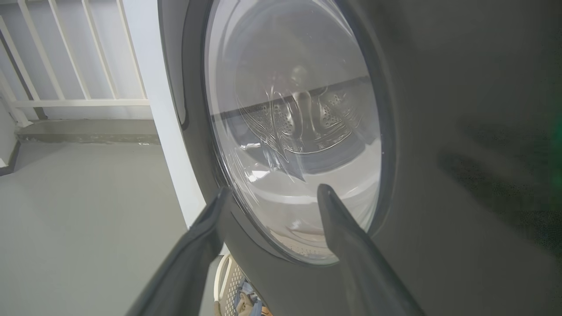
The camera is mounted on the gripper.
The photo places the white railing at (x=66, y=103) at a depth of 1151 millimetres.
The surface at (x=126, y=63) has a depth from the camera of 1094 millimetres.
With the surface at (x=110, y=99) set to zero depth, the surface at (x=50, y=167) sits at -157 millimetres.
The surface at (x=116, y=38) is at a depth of 1032 millimetres.
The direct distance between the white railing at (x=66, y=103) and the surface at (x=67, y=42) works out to 327 millimetres.
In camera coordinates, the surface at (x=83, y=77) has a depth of 1111 millimetres.
